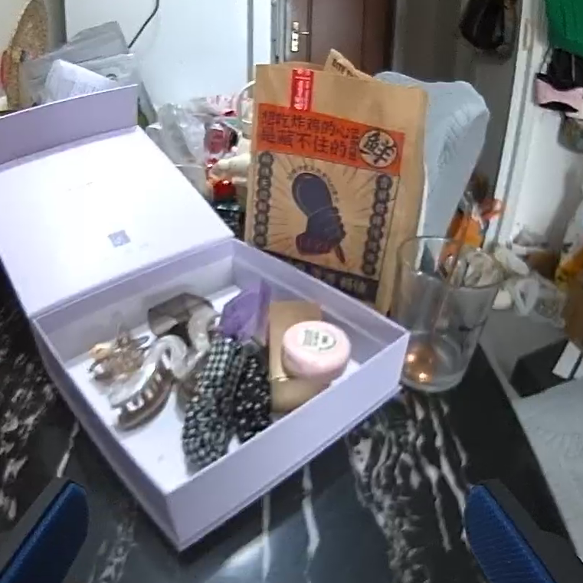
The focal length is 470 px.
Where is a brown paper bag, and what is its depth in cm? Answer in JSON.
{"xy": [335, 175], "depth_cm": 39.8}
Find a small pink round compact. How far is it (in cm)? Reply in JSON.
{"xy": [314, 348], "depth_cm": 32.8}
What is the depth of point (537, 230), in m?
1.966
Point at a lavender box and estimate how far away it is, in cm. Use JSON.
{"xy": [96, 230], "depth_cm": 42.9}
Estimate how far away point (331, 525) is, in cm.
28.8
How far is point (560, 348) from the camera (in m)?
1.406
